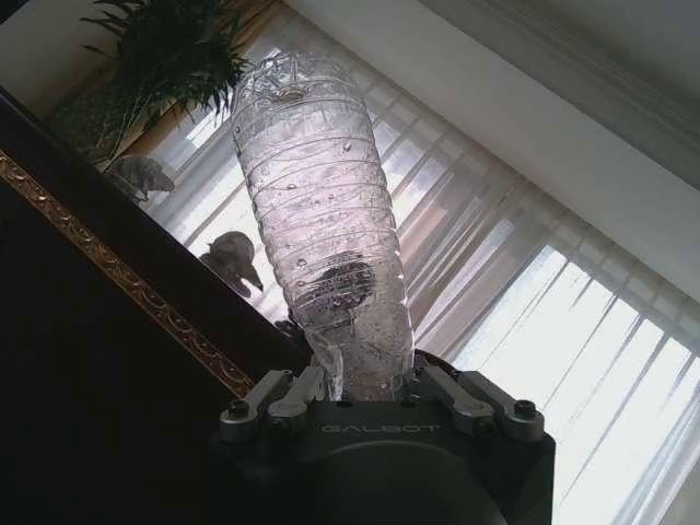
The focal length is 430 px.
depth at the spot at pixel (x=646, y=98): 180.0 cm
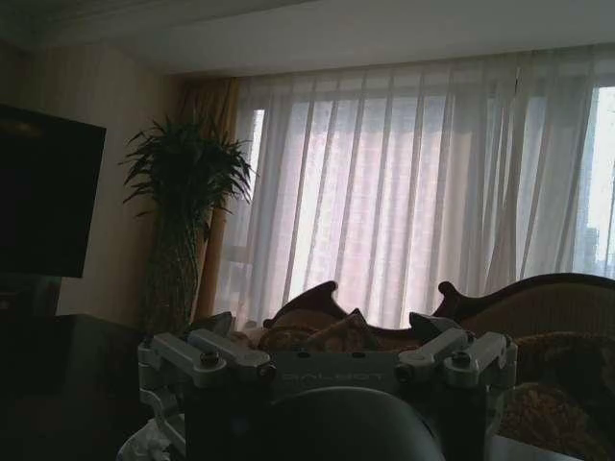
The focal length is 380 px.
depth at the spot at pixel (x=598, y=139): 208.2 cm
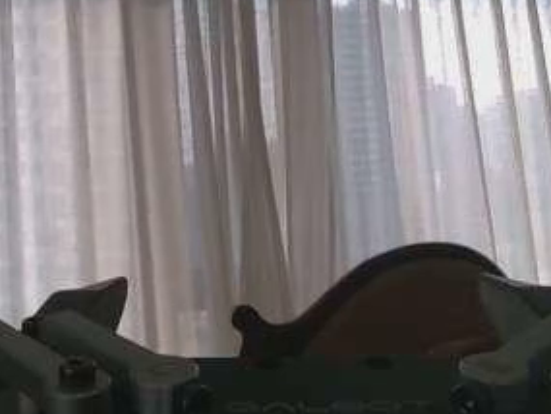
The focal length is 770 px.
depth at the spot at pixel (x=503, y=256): 290.2 cm
